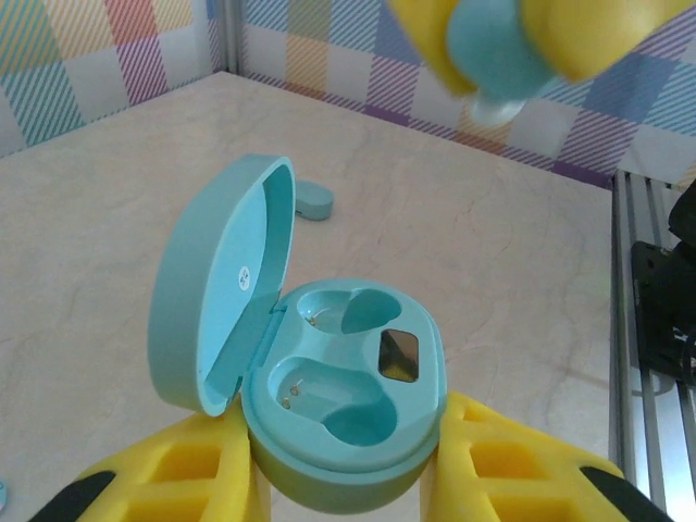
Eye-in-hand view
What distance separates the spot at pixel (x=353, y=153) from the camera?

About 61.9 centimeters

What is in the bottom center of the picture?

It is an open teal earbud case held between yellow gripper fingers.

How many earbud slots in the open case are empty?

Two earbud slots are empty.

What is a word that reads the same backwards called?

It is called a palindrome.

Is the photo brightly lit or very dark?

Fairly bright, with soft light

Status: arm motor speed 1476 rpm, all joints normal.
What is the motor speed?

1476 rpm

